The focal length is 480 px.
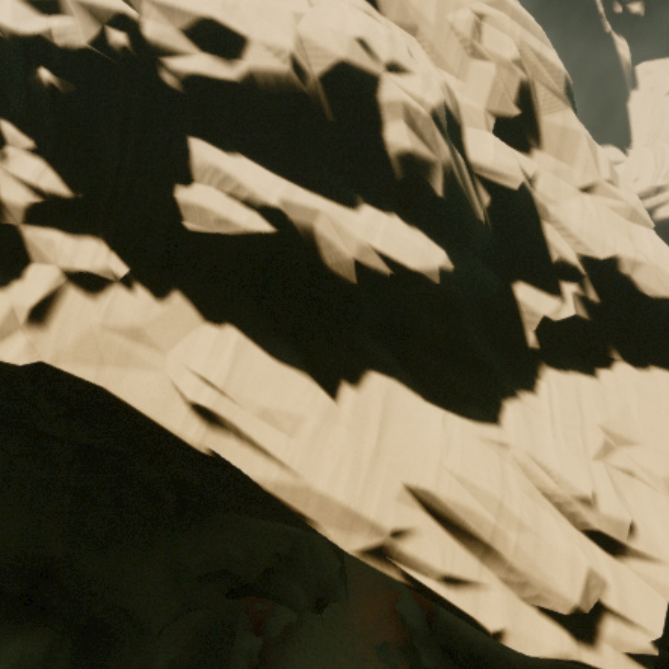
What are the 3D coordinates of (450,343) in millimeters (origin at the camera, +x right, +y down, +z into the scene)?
(2613, 245, 10987)

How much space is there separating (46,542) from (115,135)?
30.7ft

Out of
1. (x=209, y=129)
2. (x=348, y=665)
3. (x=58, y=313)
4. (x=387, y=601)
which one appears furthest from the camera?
(x=387, y=601)

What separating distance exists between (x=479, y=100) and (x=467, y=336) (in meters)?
6.60

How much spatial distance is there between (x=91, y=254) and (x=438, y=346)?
7.54 m

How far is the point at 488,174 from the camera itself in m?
12.1

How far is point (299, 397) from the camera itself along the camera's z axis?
368 inches

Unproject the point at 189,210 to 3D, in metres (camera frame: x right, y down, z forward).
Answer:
(-2.83, -2.37, 9.56)

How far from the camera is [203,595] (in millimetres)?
11466

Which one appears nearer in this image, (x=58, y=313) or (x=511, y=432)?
(x=58, y=313)

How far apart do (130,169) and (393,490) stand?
27.3 ft

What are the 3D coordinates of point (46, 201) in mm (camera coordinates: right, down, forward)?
(-5755, -2610, 9717)

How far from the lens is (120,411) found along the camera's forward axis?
9348 millimetres

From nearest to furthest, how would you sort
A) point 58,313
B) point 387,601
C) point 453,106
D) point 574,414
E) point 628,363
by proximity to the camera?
1. point 58,313
2. point 574,414
3. point 453,106
4. point 628,363
5. point 387,601

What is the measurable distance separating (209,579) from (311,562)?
10.4 ft

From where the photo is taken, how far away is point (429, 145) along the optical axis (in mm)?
10637

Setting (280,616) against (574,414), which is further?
(280,616)

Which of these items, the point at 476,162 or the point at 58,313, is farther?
the point at 476,162

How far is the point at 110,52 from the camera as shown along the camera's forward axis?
9426 millimetres

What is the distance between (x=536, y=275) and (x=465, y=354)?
10.8 feet

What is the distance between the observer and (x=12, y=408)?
9.64 meters

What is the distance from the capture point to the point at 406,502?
29.1 feet

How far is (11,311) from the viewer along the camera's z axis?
8.88 m
